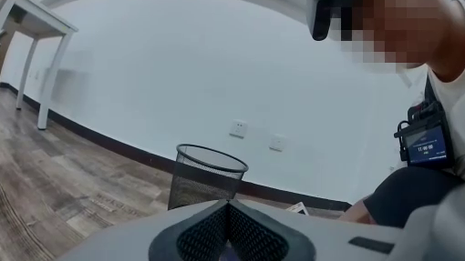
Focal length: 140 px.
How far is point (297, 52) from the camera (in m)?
0.816
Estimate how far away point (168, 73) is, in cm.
78.5
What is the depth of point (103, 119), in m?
0.775
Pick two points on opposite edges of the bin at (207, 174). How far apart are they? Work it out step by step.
True span ~ 19.7 cm
Edges: (172, 175), (239, 186)
Apparent span = sqrt((239 - 172)**2 + (186 - 175)**2) = 68 px
